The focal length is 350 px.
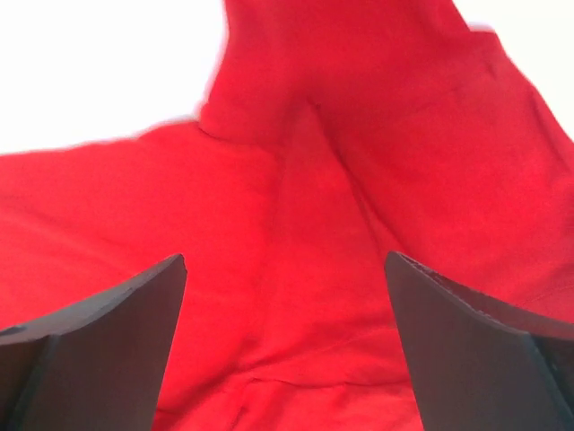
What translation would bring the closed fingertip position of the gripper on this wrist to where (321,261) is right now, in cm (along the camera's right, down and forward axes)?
(2.5, 1.2, 9.9)

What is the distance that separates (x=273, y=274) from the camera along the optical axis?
0.858ft

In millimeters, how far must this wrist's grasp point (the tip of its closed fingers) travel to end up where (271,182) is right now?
104

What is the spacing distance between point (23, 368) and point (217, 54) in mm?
222

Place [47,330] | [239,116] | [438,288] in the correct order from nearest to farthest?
[47,330] → [438,288] → [239,116]

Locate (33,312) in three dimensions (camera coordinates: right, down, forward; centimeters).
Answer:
(-25.0, 9.1, 34.0)

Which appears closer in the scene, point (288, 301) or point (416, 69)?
point (416, 69)

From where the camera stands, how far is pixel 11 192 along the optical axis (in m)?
0.305

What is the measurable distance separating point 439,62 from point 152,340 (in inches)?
7.89

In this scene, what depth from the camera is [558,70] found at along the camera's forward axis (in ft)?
0.619

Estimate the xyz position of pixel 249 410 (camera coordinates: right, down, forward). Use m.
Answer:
(-0.033, 0.163, 0.299)

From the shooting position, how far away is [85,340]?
7.7 cm

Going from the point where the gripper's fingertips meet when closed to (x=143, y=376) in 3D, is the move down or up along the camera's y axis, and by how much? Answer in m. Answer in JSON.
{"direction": "down", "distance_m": 0.030}

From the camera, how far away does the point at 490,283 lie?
0.221 m

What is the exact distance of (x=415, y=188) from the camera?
0.217 m

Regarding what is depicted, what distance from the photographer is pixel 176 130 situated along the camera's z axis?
253 mm

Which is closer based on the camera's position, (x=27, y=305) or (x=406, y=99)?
(x=406, y=99)

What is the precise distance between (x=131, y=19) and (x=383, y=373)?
0.312 meters

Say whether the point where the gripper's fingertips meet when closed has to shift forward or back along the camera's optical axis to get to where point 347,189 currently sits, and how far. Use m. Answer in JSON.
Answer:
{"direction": "forward", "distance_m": 0.080}

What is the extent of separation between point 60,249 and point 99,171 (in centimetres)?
8.7

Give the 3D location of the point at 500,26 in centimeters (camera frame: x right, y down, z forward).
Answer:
(11.5, -10.5, 18.8)

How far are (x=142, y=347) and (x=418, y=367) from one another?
0.089 metres

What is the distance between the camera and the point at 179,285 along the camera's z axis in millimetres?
142

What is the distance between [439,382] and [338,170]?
0.152 meters

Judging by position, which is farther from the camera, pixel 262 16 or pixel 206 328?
pixel 206 328

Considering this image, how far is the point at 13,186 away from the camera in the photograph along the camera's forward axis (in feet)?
0.996

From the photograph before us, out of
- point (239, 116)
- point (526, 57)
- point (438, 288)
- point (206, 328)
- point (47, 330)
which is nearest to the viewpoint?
point (47, 330)
